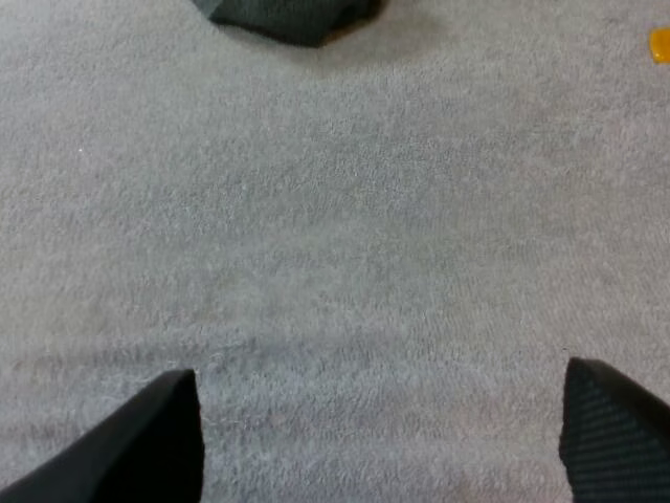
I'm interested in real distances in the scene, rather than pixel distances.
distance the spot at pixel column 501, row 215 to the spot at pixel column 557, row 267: 3.6 cm
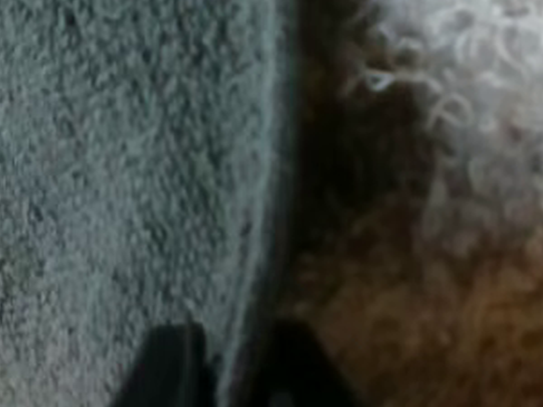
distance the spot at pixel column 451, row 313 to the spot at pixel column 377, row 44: 2.7 cm
